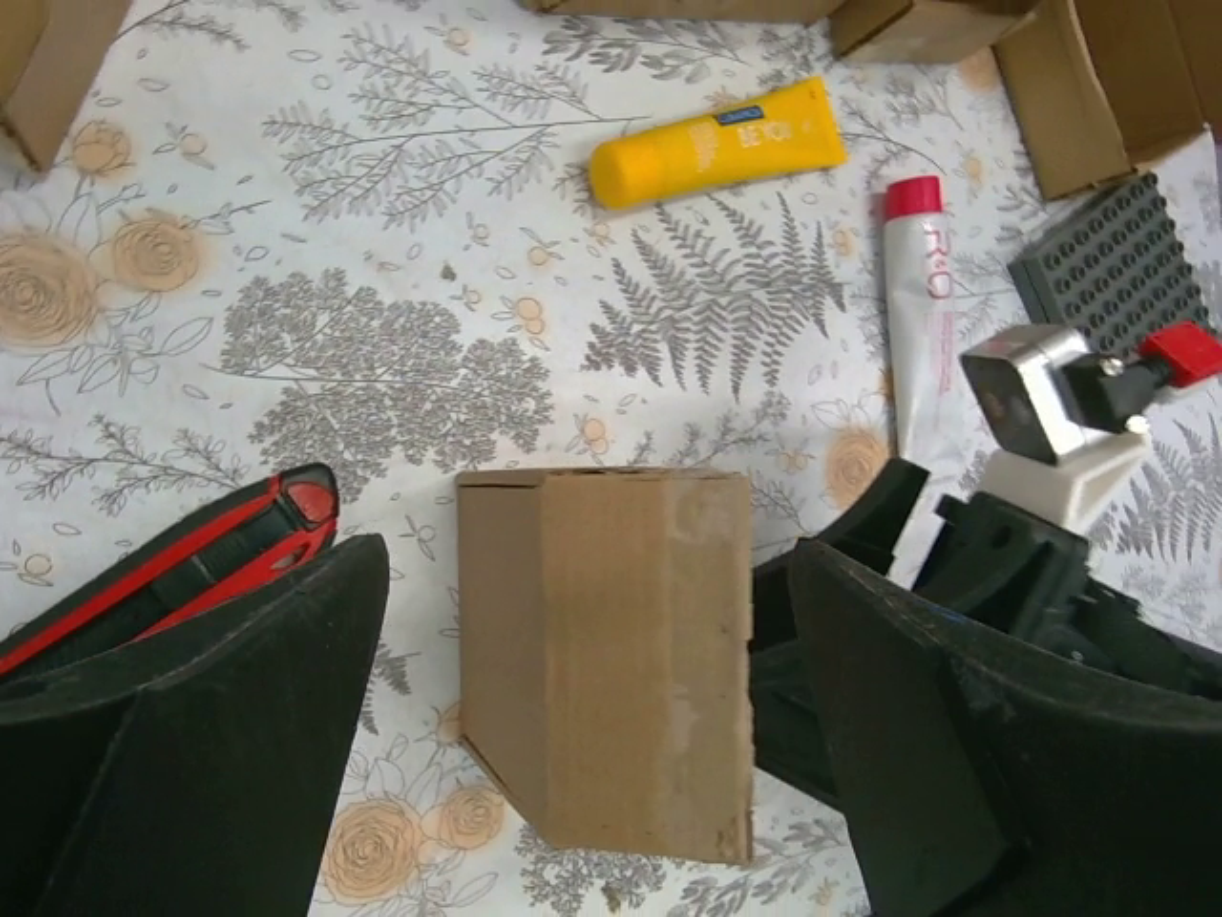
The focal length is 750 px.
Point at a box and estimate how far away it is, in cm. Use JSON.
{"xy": [604, 581], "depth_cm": 21.5}
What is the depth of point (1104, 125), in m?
0.414
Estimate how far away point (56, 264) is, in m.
0.254
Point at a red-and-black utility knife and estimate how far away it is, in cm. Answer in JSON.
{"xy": [243, 539], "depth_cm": 26.2}
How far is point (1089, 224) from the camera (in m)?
0.447
